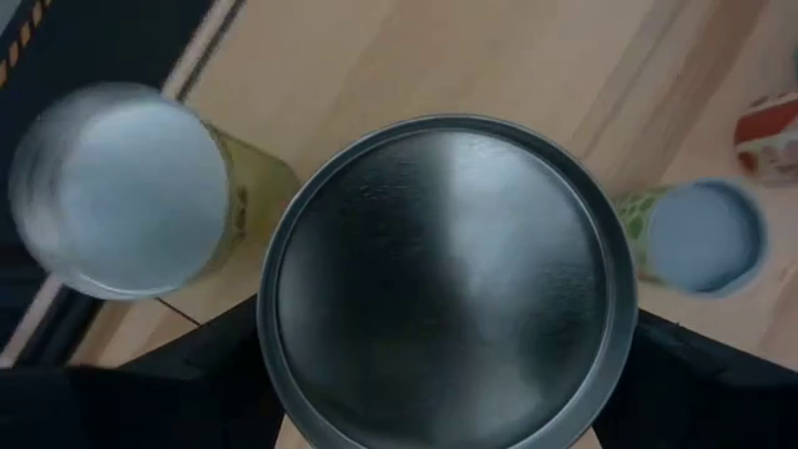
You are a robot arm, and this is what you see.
Does the width of the can at column 140, row 188 exceed 1 inch? (yes/no)

yes

